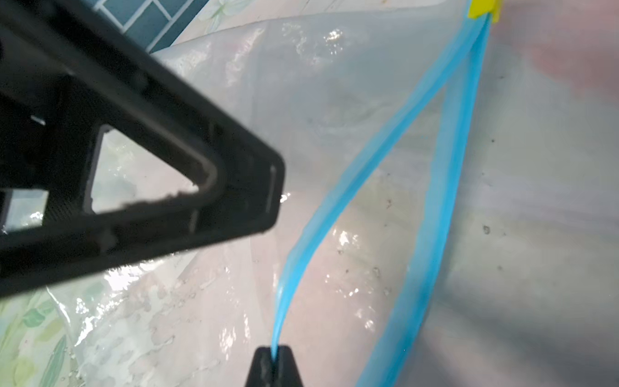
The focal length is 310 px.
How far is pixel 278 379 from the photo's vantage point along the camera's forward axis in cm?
7.9

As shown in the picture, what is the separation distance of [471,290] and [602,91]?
3.86 inches

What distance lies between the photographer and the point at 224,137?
0.205 ft

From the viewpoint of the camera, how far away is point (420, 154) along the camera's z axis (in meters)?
0.169

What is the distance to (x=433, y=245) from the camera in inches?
5.79

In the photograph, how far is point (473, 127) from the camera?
0.164 metres

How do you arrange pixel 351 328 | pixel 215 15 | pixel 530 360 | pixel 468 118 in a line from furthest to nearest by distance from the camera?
1. pixel 215 15
2. pixel 468 118
3. pixel 351 328
4. pixel 530 360

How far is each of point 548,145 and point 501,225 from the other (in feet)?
0.131

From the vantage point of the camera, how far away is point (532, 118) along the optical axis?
15.5 centimetres

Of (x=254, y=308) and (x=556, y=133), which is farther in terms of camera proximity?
(x=254, y=308)

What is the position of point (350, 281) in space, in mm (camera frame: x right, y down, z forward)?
(19, 40, 155)

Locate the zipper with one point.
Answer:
[335, 201]

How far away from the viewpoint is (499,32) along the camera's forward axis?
184mm

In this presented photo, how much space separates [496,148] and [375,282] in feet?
0.263

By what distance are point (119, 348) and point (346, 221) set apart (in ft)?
0.583

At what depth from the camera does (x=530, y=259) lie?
13.1cm

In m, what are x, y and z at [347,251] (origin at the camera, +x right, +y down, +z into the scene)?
(0.018, 0.027, 0.163)

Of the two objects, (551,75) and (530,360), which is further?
(551,75)
